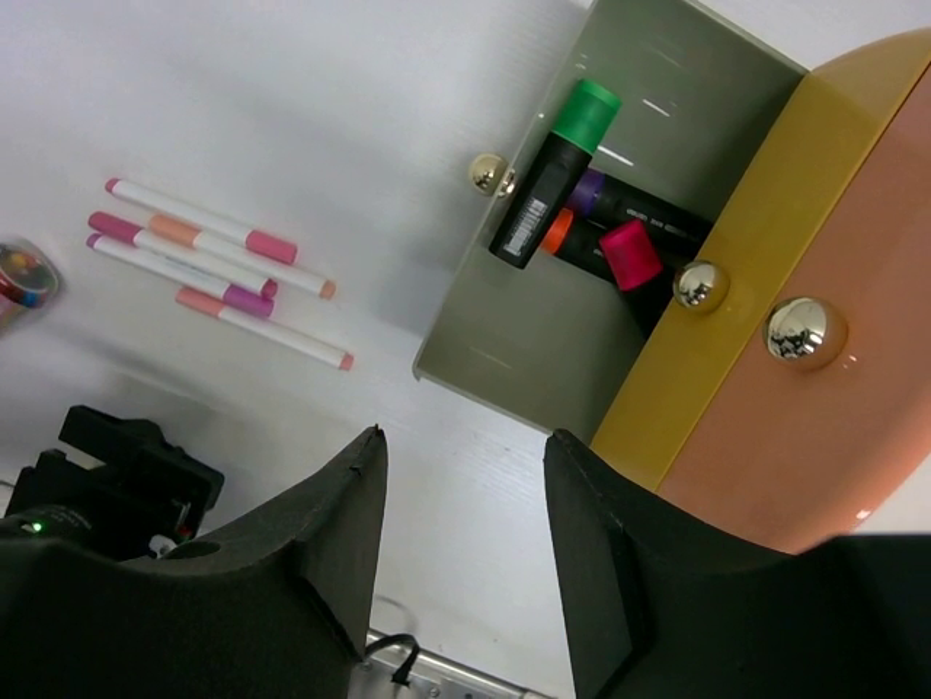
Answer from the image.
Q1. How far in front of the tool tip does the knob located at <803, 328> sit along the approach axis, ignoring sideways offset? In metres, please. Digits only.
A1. 0.034

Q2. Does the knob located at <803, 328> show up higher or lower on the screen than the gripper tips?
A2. higher

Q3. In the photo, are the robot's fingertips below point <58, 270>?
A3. yes

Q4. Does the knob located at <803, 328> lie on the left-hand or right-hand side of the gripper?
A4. right

